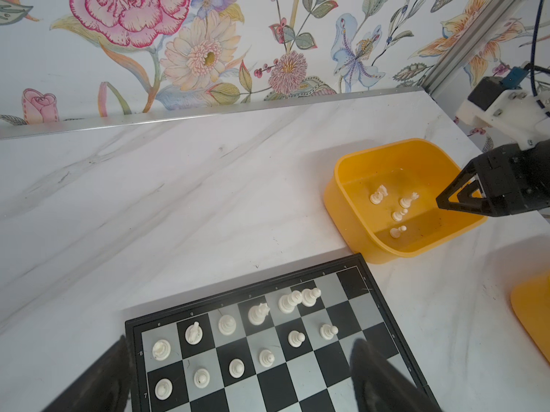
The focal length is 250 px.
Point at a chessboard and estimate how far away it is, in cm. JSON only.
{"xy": [292, 399], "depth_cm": 25.8}
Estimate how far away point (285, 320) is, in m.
0.295
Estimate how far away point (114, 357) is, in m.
0.083
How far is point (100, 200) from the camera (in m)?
0.345
